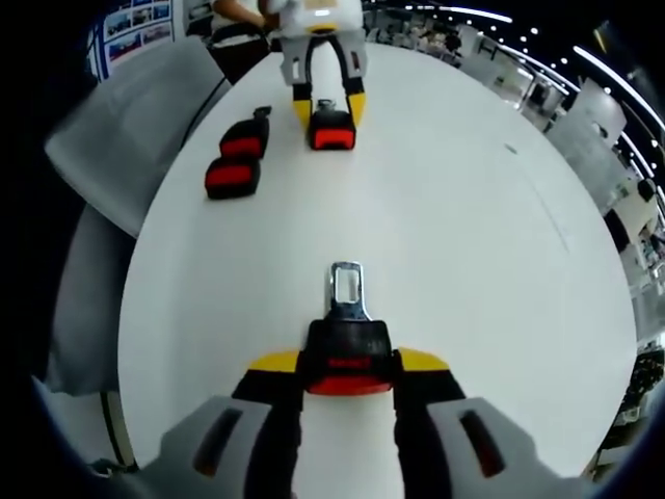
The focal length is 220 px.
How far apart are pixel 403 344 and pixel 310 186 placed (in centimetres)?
16.2

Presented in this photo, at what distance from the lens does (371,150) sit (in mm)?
244

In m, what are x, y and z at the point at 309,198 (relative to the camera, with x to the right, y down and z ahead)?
(-0.028, -0.052, 0.198)

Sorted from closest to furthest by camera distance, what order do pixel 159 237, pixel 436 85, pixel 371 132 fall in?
pixel 159 237, pixel 371 132, pixel 436 85

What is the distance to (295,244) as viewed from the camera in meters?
0.17

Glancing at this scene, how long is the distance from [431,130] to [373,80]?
25.3cm

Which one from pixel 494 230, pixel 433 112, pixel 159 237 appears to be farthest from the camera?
pixel 433 112

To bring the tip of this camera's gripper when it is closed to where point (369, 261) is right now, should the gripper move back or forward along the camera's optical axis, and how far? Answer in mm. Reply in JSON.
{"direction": "forward", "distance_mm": 47}

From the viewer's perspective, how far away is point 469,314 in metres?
0.16

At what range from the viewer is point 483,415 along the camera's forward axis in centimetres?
4.4

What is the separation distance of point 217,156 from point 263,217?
0.426 feet

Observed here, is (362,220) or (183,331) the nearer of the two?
(183,331)

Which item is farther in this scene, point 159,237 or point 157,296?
point 159,237

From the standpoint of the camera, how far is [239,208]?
0.614ft

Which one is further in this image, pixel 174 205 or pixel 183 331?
pixel 174 205

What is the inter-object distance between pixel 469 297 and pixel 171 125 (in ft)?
1.50

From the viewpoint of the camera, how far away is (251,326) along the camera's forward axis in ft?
0.46

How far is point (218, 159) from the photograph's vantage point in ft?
0.58

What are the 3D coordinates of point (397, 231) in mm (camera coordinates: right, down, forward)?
(51, -20, 189)

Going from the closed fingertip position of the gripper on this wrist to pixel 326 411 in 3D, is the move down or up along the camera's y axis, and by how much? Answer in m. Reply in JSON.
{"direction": "down", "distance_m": 0.041}

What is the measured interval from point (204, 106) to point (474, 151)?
503mm

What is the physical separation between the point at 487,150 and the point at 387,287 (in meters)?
0.35

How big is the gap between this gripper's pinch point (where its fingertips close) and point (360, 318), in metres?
0.03

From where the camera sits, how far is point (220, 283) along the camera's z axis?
15.3cm

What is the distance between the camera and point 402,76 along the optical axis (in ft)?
1.54

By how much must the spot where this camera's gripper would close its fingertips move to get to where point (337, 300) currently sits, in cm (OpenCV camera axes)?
(-0.6, -3.0, 2.3)

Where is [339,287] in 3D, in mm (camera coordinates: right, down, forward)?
(0, 24, 158)
